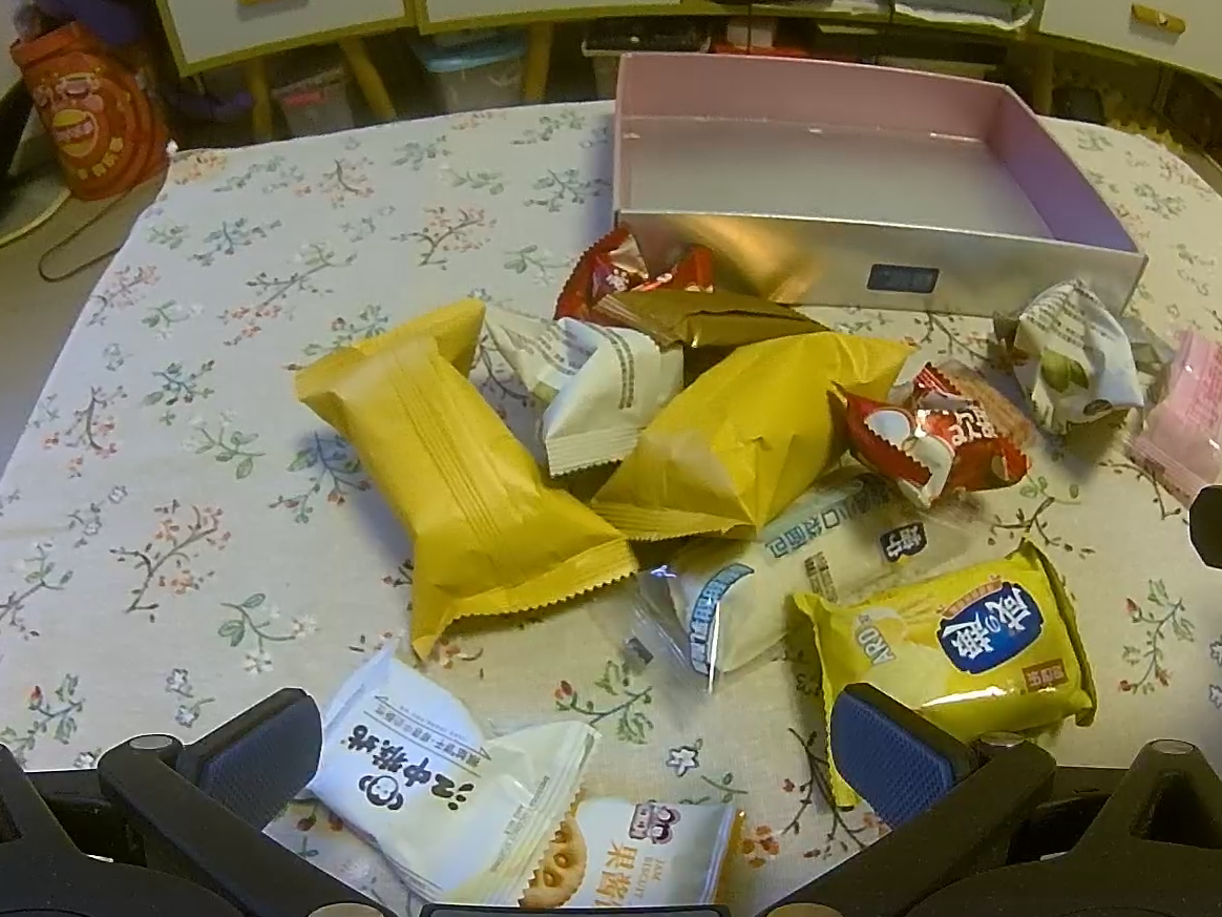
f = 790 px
Query: Tell me if the long yellow packet at (748, 436) is wider than 3 centimetres. (Y/N)
Result: Y
Query: the white packet at (457, 810) vs the long yellow packet at (748, 436), which is further away
Tell me briefly.
Result: The long yellow packet, it's more distant.
Query: What's the camera's distance to the blue label at (998, 625) in centimeters? No need to be exact. Tell me briefly.
Result: Depth: 20 centimetres.
